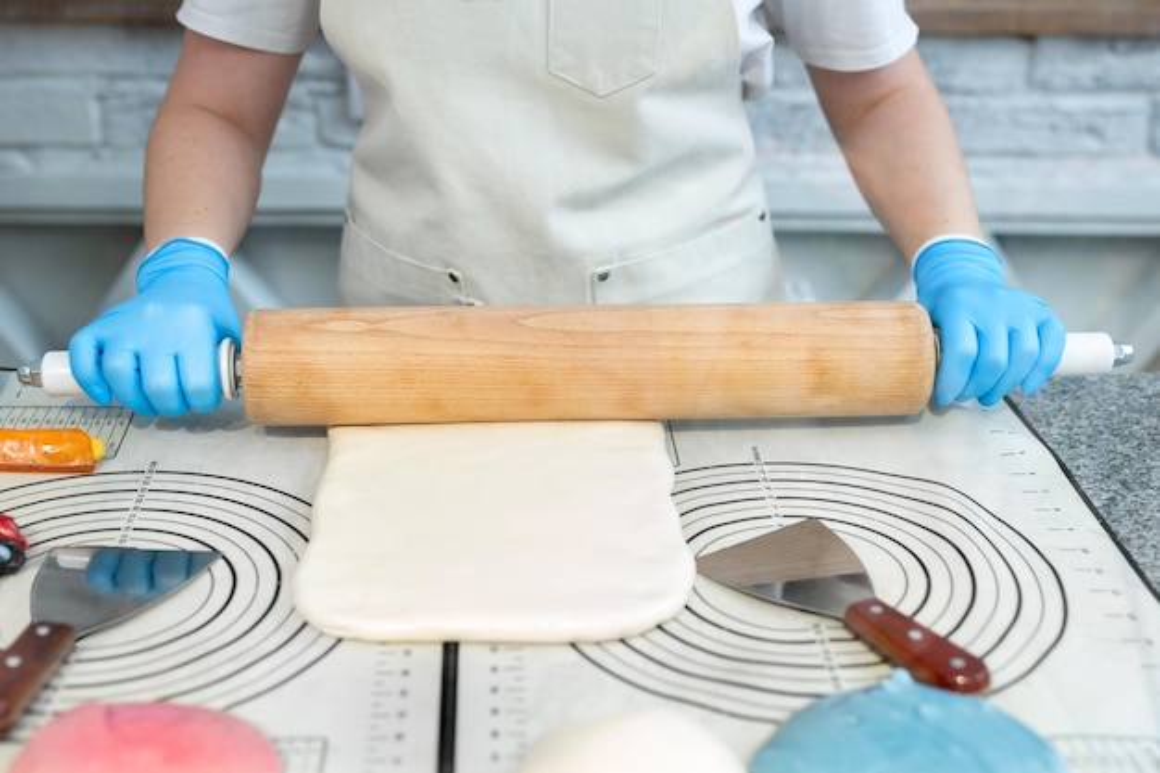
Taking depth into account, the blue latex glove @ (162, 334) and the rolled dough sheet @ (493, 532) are 25.8 cm apart.
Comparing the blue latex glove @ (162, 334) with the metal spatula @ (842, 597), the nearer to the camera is the metal spatula.
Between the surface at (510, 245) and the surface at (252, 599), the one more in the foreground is the surface at (252, 599).
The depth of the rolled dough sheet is 99.1 cm.
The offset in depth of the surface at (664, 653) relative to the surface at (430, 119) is -27.9 cm.
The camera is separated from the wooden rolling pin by 108.7 cm.
